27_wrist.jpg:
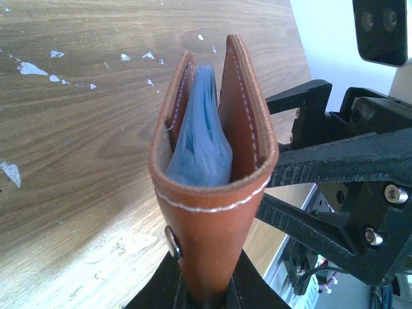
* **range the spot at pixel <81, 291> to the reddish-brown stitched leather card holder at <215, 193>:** 0.145 metres
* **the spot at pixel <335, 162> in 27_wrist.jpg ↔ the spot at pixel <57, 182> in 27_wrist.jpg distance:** 0.142 metres
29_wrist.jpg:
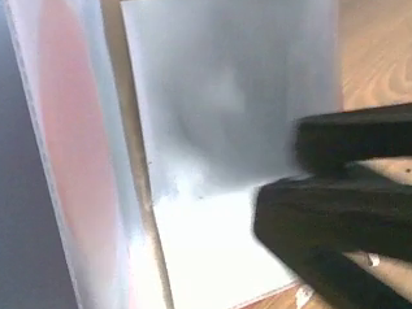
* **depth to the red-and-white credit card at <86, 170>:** 0.098 metres
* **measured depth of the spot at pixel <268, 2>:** 0.141 metres
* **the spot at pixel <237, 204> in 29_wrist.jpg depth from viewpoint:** 0.146 metres
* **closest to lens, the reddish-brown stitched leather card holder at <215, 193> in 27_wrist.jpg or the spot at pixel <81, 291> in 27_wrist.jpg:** the reddish-brown stitched leather card holder at <215, 193> in 27_wrist.jpg
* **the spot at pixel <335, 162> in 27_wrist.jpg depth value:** 0.091 metres
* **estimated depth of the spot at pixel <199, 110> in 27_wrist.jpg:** 0.065 metres
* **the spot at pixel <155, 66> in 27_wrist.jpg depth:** 0.211 metres
